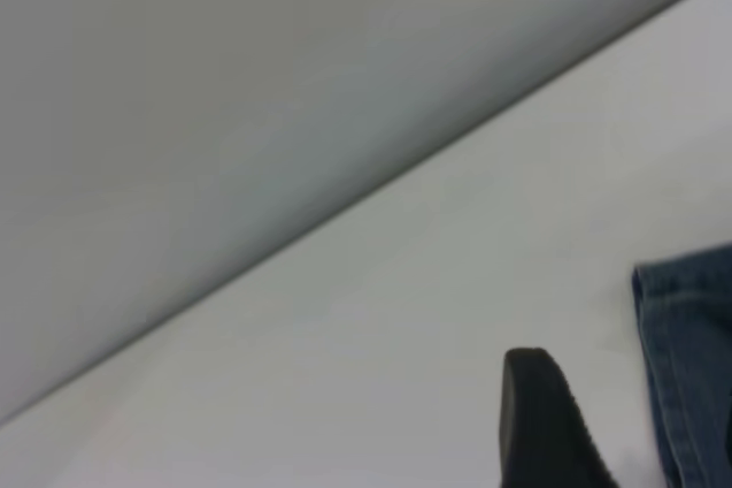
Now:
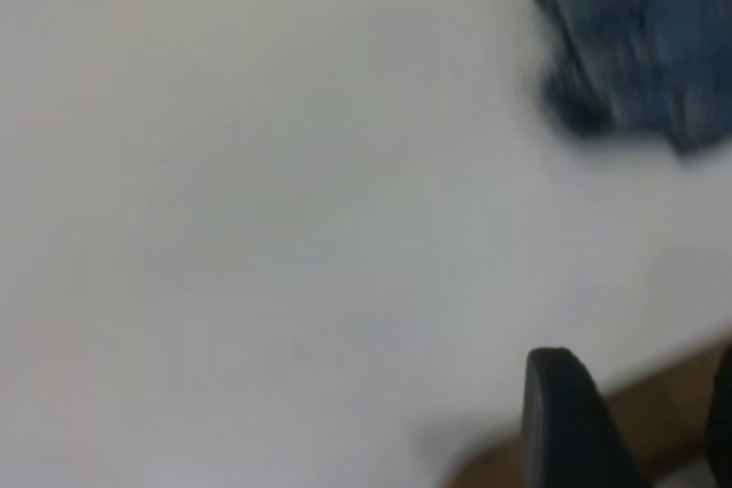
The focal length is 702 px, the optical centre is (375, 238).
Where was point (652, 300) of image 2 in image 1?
out of view
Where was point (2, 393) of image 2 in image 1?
out of view
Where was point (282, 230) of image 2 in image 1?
out of view
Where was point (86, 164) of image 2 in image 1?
out of view
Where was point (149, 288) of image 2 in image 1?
out of view
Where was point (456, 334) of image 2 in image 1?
out of view
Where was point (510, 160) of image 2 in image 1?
out of view
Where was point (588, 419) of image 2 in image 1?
on the gripper
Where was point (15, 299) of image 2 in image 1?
out of view
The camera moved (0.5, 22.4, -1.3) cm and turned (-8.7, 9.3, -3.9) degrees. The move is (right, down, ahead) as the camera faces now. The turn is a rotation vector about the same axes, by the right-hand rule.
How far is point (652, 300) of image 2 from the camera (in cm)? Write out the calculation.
Match in image 1: out of view, so can't triangulate
Depth by eye ~ 43.5 cm
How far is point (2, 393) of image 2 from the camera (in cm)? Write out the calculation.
Match in image 1: out of view, so can't triangulate
Depth by eye ~ 51.5 cm
